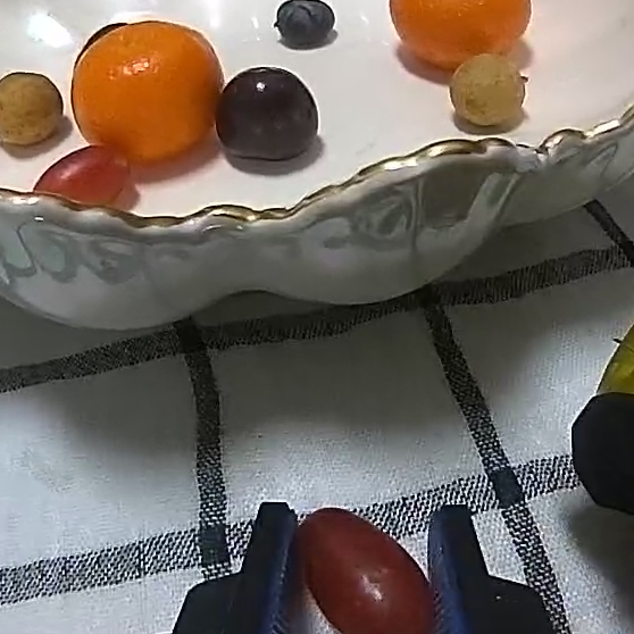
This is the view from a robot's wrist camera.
If a scanner swept across the photo starting from its right edge, which would it reach first, the small brown round fruit located at 19,106 or the dark purple grape located at 266,106?
The dark purple grape
With columns numbered from the right edge, is the column shift that would bring the small brown round fruit located at 19,106 to the centre negative or positive?
Negative
